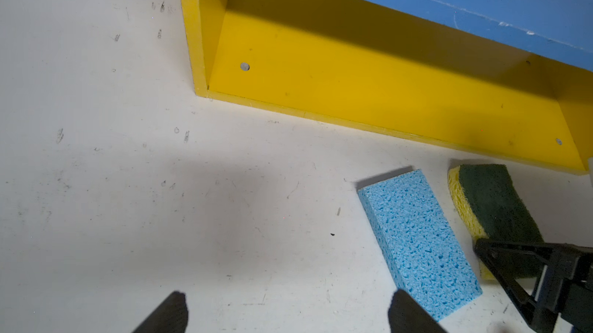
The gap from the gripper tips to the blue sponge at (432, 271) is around 19.1 cm.
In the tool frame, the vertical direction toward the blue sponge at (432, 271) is down.
